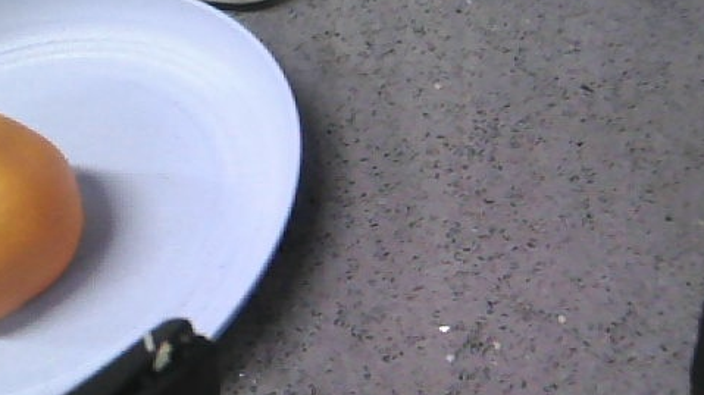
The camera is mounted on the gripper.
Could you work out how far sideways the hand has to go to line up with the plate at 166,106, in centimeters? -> Estimate: 12.2 centimeters left.
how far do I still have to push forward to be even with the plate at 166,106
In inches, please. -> Estimated 8.3 inches.
